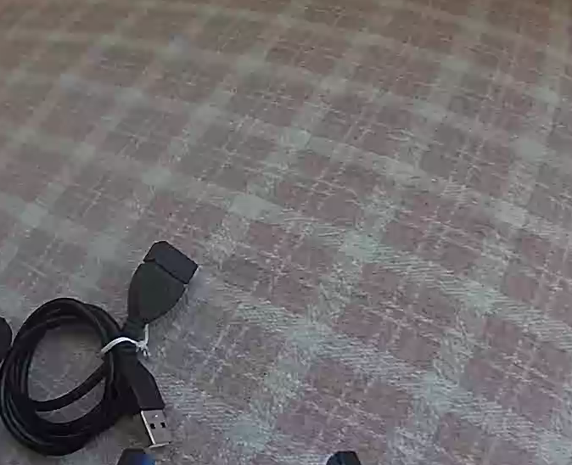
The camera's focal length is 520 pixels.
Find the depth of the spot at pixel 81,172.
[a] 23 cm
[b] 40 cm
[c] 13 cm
a

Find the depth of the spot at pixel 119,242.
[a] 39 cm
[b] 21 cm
b

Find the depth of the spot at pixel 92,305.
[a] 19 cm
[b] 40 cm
a

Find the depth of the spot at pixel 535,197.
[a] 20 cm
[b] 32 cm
a

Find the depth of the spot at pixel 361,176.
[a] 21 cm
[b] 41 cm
a

